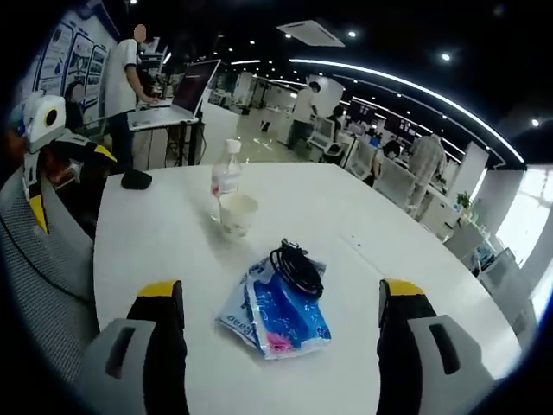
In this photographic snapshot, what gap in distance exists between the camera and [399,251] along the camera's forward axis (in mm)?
492

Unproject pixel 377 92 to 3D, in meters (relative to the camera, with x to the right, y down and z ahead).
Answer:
(3.061, -3.504, 4.387)

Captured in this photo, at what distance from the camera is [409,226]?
675 mm

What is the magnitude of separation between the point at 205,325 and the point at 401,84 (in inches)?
217.17

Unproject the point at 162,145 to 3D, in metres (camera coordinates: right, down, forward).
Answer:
(-1.143, -0.564, 1.437)

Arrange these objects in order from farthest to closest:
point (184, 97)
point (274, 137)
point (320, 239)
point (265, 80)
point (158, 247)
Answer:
point (265, 80)
point (274, 137)
point (184, 97)
point (320, 239)
point (158, 247)

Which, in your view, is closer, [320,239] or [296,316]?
[296,316]

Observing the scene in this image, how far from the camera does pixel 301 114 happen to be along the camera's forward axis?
3451mm

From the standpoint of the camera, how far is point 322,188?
2.333ft

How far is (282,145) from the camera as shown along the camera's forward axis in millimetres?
4146

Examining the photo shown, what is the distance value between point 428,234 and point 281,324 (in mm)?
868

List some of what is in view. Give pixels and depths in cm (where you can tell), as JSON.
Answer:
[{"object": "laptop", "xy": [186, 91], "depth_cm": 60.0}, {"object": "person", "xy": [121, 81]}, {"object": "clear plastic bottle", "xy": [225, 177]}, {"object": "white paper cup", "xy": [236, 213], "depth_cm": 30.0}]

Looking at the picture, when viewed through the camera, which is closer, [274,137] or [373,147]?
[373,147]

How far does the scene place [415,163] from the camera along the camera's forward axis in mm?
1984

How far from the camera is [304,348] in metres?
0.177

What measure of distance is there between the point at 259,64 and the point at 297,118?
3221 mm

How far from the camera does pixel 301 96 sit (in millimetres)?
3317

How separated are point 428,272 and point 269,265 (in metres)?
0.540
